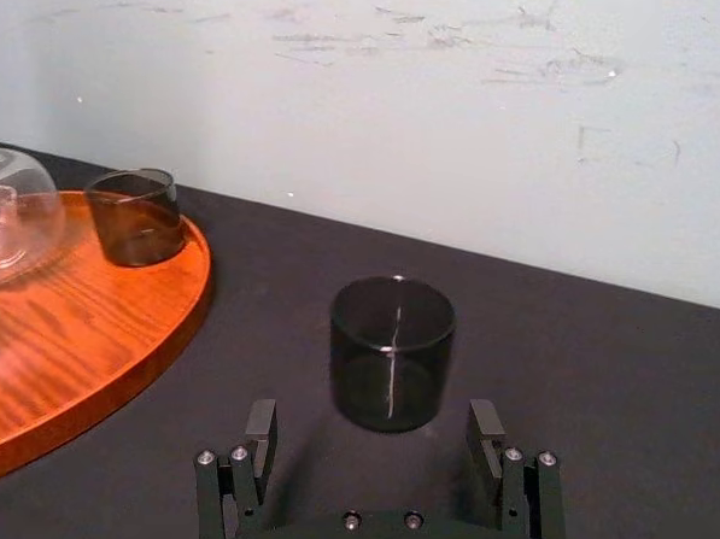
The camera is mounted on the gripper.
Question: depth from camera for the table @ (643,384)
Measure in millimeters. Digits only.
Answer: 292

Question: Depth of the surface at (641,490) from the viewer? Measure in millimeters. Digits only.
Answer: 228

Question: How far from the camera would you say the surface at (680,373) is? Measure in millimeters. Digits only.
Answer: 301

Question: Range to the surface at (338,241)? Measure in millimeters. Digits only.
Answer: 444

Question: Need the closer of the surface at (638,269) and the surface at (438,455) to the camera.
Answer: surface at (438,455)

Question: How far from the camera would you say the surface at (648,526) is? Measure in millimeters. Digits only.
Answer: 213

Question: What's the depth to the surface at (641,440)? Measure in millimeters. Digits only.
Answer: 254

